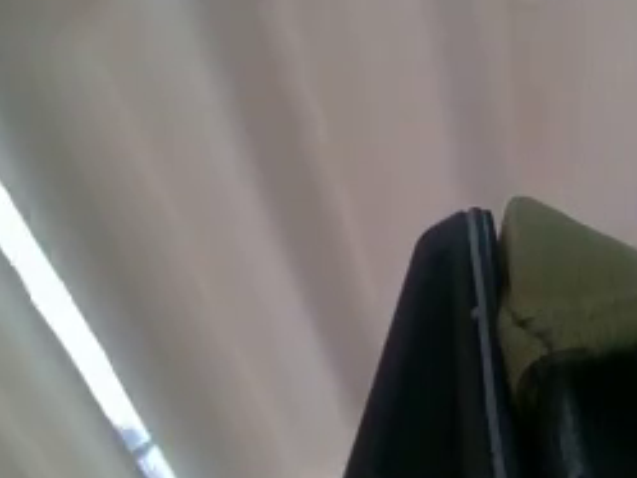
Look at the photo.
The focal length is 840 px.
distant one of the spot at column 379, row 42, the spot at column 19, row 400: The spot at column 19, row 400
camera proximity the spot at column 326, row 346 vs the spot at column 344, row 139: The spot at column 344, row 139
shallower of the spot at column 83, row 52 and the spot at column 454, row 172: The spot at column 83, row 52
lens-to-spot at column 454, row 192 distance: 0.828 m
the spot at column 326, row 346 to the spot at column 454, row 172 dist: 0.237 m
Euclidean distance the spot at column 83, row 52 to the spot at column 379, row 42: 0.240 m
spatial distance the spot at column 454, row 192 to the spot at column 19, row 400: 0.473 m
